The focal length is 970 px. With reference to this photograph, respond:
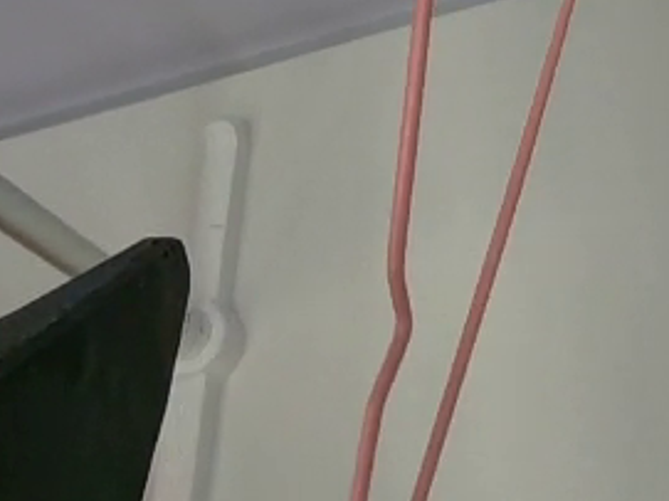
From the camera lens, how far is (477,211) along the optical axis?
66.8 cm

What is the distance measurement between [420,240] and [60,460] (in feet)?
1.887

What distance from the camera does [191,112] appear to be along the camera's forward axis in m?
0.841

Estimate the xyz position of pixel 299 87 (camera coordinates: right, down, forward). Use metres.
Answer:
(-0.028, -0.134, 0.795)

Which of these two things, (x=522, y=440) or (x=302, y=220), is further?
(x=302, y=220)

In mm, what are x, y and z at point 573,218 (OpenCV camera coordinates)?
(159, -21, 630)

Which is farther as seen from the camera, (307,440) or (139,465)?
(307,440)

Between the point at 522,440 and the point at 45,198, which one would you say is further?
the point at 45,198

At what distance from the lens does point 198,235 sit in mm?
753

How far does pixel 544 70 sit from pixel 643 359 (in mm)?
220

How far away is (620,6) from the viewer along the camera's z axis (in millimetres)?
686

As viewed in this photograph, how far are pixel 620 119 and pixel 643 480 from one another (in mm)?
242

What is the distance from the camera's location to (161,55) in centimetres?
85.1

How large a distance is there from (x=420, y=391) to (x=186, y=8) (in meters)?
0.375

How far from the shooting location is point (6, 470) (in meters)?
0.100

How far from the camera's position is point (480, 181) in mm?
677

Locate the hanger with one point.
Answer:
[423,28]

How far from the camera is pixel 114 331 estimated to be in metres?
0.126
